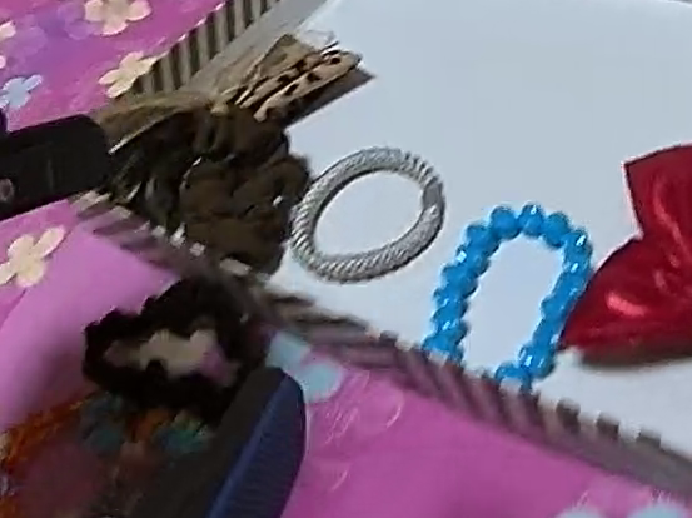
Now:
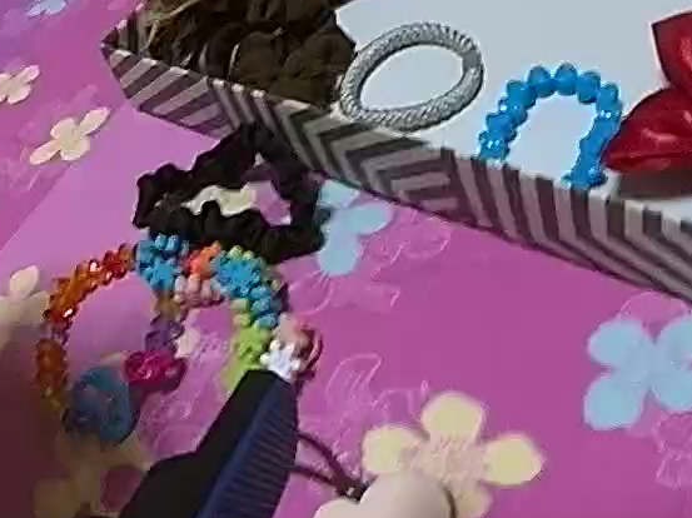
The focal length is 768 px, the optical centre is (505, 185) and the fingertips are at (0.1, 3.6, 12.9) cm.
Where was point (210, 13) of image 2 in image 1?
[156, 142]
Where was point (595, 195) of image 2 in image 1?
[546, 397]
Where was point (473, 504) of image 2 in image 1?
out of view
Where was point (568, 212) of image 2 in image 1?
[520, 408]
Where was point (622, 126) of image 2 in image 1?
[589, 286]
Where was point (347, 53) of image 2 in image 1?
[301, 182]
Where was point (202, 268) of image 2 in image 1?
[147, 434]
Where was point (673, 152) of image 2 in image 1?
[641, 327]
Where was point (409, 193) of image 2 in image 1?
[359, 361]
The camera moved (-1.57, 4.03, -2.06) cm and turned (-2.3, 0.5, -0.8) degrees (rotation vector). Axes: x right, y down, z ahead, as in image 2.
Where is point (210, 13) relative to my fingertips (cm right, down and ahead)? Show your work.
Match in image 1: (156, 142)
Lens distortion: too large to triangulate
Estimated depth ≈ 29.0 cm
Right of the camera ≈ -12.0 cm
Down from the camera ≈ -7.0 cm
From the fingertips = (right, down, depth) - fingertips = (-12.0, -7.0, 29.0) - (0.1, 3.6, 12.9) = (-12.1, -10.6, 16.1) cm
Would closing now pinch that exact spot? no
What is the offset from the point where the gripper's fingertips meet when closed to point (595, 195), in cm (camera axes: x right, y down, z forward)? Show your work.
Match in image 1: (546, 397)
Lens distortion: small
With the camera's turn undone = (546, 397) rotated by (2.3, -0.5, 0.8) degrees = (536, 365)
Shift in y = 365 - 195 = 170 px
Pixels from centre = 365 - 185 = 180 px
Depth = (focal length * move down - pixels from centre * move ahead) / shift = (768 * 4.03 - 180 * (-2.06)) / 170 = (3095.04 - (-370.8)) / 170 = 3465.84 / 170 = 20.4 cm
Right of the camera = (x - centre x) * depth / focal length = (595 - 505) * 20.4 / 768 = 2.4 cm
Down from the camera = (y - centre y) * depth / focal length = (195 - 185) * 20.4 / 768 = 0.3 cm
From the fingertips = (right, down, depth) - fingertips = (2.4, 0.3, 20.4) - (0.1, 3.6, 12.9) = (2.3, -3.3, 7.5) cm
Would closing now pinch that exact spot? no
